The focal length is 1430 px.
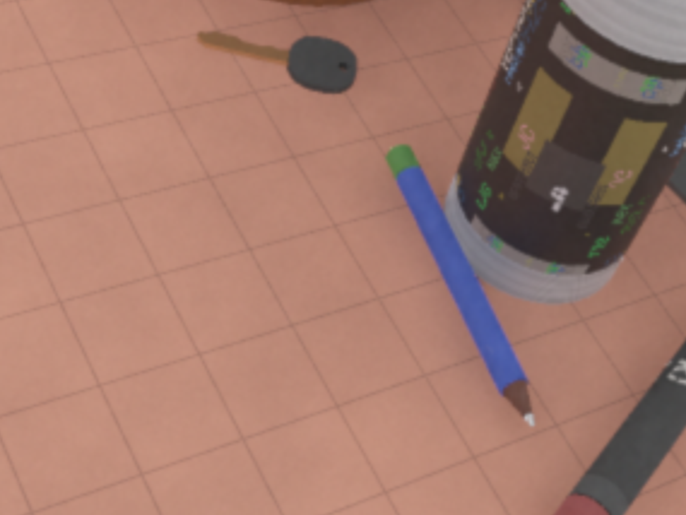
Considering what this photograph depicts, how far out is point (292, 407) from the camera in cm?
40.1

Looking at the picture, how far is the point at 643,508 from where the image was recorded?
1.324 ft

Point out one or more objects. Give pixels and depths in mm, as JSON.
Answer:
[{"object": "key", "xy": [302, 58], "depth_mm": 481}, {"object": "pen", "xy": [460, 280], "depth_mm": 430}, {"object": "marker", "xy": [646, 436], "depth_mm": 400}]

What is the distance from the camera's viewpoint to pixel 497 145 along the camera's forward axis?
1.346ft

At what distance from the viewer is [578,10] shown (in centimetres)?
36.1
